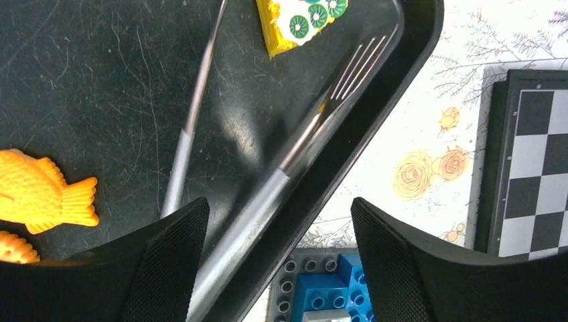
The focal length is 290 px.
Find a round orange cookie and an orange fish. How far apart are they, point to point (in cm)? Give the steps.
Round orange cookie: pixel (18, 253), depth ≈ 15.8 cm
Orange fish: pixel (42, 204), depth ≈ 15.4 cm
Gap across the image ≈ 3.2 cm
Depth gap = 15.8 - 15.4 = 0.4 cm
Distance = √(gap across the image² + depth gap²) = √(3.2² + 0.4²) = 3.2 cm
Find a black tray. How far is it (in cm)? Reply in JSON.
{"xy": [414, 37], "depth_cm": 19.6}
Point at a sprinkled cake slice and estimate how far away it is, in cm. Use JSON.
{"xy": [295, 19], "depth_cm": 15.2}
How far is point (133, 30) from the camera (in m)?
0.16
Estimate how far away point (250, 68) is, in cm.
18.5
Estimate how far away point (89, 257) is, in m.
0.07
